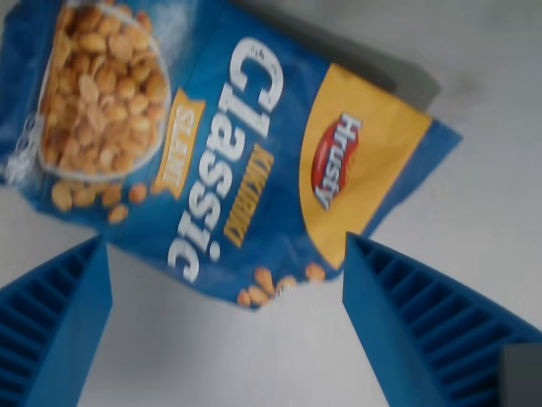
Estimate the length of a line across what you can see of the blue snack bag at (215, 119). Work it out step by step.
True span ≈ 13.9 cm
Opposite edges: (157, 266), (255, 19)
Span in the image = sqrt((255 - 157)^2 + (266 - 19)^2) = 266 px
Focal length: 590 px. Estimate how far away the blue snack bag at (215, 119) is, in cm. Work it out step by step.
Depth = focal length * true span / span in the image = 590 * 13.9 / 266 = 30.8 cm
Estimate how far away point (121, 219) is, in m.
0.329
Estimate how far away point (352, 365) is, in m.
0.380
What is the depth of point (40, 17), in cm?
26.5
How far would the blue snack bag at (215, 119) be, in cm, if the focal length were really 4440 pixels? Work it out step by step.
Depth = focal length * true span / span in the image = 4440 * 13.9 / 266 = 232.0 cm
